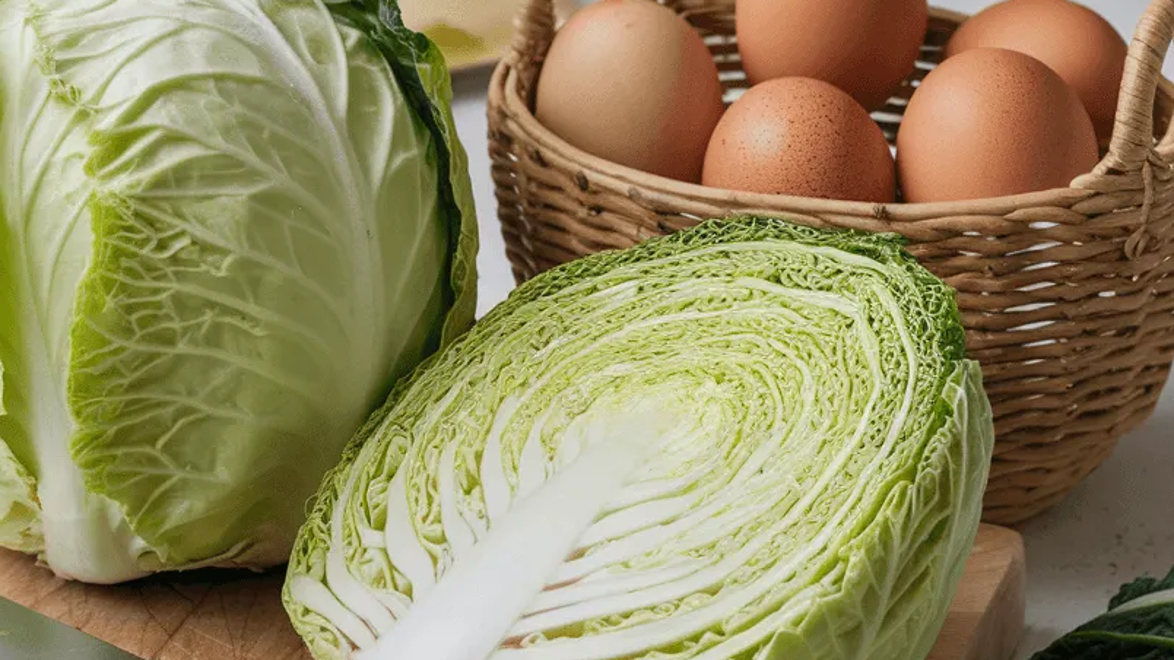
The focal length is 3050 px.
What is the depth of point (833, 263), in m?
0.735
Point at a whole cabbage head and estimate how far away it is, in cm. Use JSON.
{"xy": [140, 216], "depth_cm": 72.4}
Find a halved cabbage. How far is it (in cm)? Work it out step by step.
Position in the image: (662, 513)
Edge pixels: (316, 656), (979, 374)
Span in pixels = sqrt((979 - 316)**2 + (656 - 374)**2) = 720 px
Physical span ~ 16.5 cm
Distance = focal length * physical span / span in pixels = 3050 * 16.5 / 720 = 69.9 cm
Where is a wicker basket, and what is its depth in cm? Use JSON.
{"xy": [1002, 257], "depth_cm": 75.9}
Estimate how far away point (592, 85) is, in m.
0.828
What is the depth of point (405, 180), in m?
0.765
